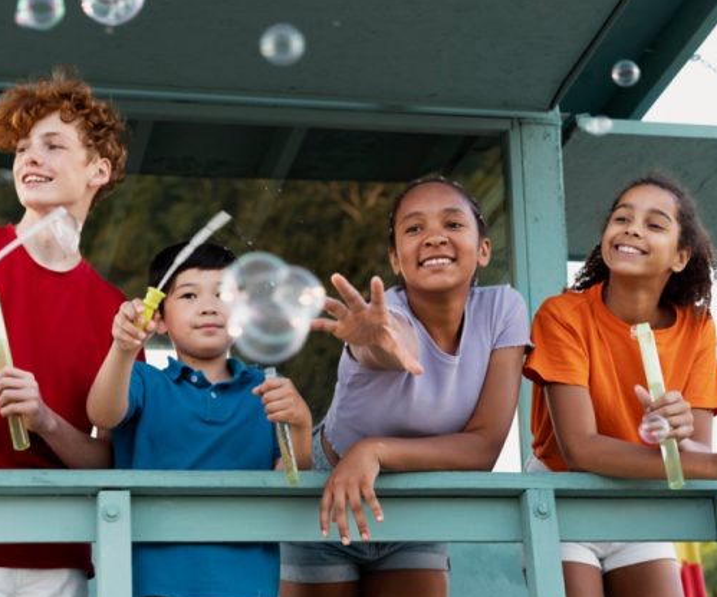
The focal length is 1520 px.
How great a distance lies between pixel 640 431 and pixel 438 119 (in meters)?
2.95

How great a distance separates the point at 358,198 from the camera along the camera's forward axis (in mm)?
6163

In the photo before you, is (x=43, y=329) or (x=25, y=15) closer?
(x=43, y=329)

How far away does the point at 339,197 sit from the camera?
6182 mm

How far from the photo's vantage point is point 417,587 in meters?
3.76

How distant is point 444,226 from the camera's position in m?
3.93

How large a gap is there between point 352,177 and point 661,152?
1618mm

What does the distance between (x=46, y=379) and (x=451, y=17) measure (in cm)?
248

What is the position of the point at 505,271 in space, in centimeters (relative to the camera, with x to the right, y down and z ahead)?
(59, -11, 618)

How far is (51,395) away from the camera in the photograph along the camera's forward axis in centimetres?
372

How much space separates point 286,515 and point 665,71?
430 cm

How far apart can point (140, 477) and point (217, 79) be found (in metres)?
3.09

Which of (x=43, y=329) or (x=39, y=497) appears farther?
(x=43, y=329)

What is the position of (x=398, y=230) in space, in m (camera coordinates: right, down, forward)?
(0.11, -0.18, 4.01)

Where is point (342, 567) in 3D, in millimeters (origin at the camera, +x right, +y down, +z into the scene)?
(-39, 669, 3783)

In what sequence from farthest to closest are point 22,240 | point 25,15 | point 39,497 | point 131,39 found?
point 131,39
point 25,15
point 22,240
point 39,497

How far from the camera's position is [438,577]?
12.5ft

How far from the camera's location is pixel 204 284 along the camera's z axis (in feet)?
12.9

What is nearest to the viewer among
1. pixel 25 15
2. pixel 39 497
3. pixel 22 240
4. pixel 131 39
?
pixel 39 497

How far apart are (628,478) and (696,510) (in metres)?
0.20

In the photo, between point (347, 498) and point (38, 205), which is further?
point (38, 205)

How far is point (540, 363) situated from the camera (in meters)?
3.87

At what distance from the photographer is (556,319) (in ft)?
13.2
